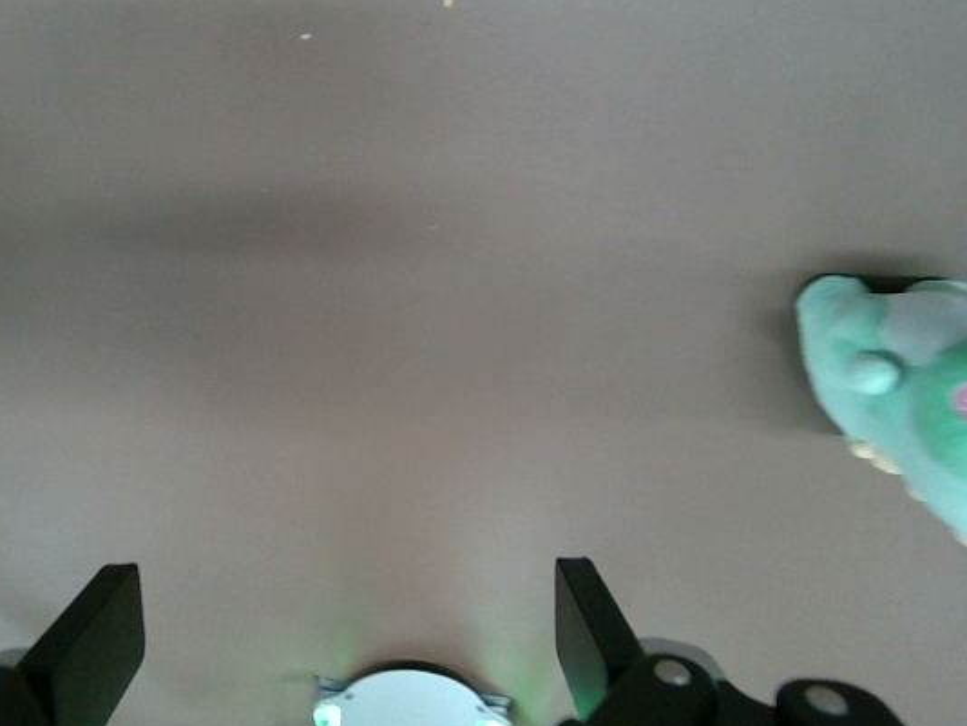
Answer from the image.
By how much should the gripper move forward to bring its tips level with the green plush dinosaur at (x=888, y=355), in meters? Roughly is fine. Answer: 0.22 meters
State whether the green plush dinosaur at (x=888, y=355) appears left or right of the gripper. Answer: Right
